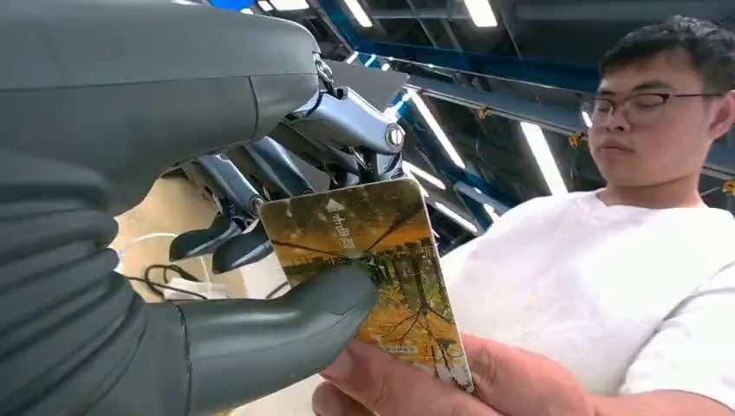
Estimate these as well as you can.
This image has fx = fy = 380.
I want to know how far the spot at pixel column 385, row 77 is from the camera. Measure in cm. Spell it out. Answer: fifty-two centimetres
